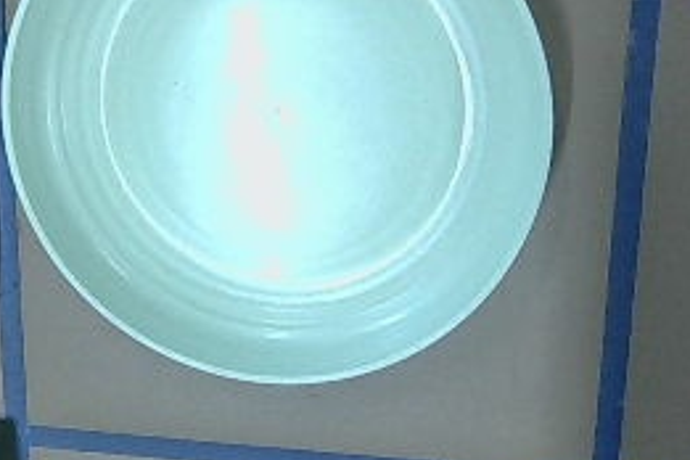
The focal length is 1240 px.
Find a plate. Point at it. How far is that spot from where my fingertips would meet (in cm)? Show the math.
Where the fingertips would meet: pixel (389, 442), depth ≈ 15.9 cm
Plate: pixel (276, 99), depth ≈ 45.2 cm
Forward = object depth - fingertip depth = 45.2 - 15.9 = 29.3 cm
Right of the fingertips ≈ -2.0 cm
Down from the fingertips ≈ -5.4 cm
Total distance = √(forward² + right² + down²) = √(29.3² + (-2.0)² + (-5.4)²) = 29.9 cm
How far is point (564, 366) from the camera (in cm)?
46.9
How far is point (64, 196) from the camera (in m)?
0.462
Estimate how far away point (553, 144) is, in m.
0.447
